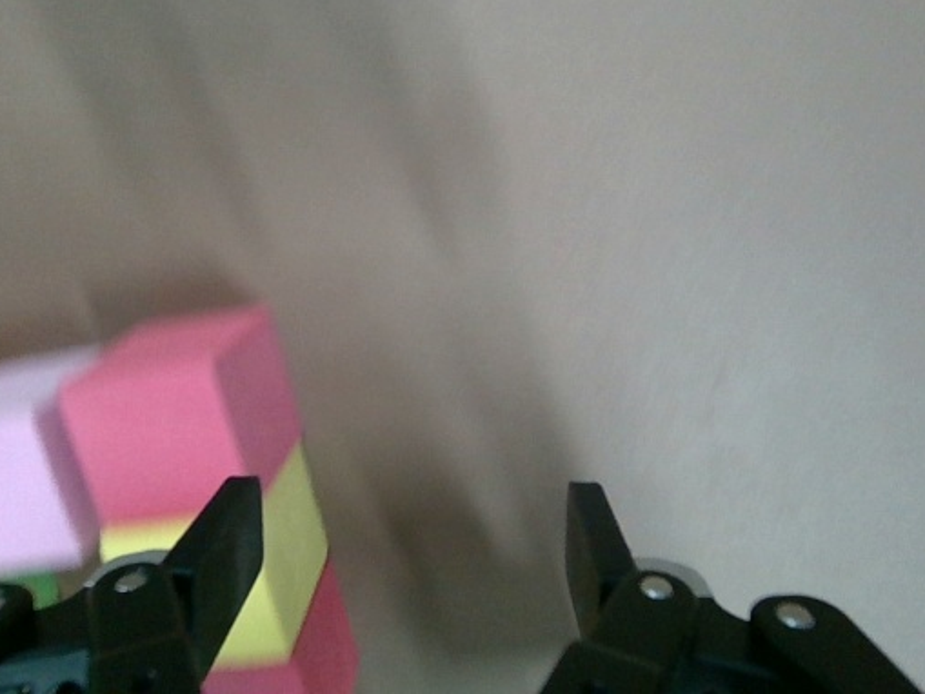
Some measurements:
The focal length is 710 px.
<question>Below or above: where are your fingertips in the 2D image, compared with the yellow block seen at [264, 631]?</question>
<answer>above</answer>
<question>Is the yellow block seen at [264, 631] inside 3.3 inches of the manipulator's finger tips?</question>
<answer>no</answer>
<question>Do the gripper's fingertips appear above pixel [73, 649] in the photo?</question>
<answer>yes</answer>
